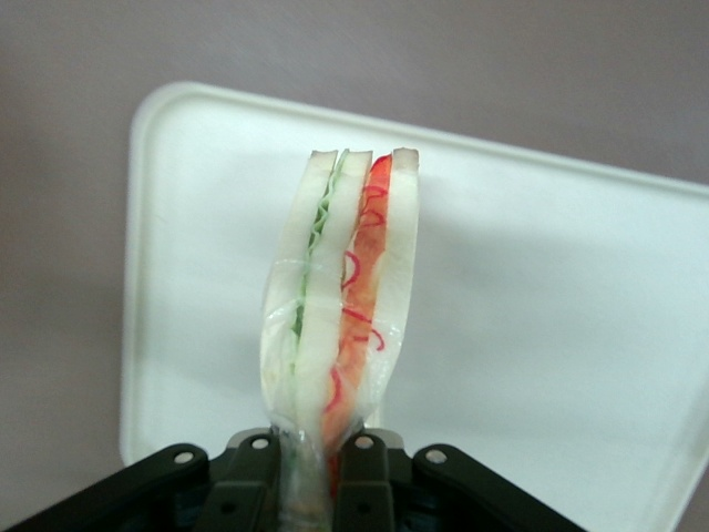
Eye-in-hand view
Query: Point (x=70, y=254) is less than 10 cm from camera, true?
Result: Nope.
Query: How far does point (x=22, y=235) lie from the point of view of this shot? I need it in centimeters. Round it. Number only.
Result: 26
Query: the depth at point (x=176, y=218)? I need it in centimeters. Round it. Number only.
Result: 25
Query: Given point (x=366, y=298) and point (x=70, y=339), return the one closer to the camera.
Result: point (x=366, y=298)
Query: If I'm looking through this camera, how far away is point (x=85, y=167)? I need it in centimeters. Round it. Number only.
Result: 25
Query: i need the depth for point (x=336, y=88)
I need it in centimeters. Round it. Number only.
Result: 23
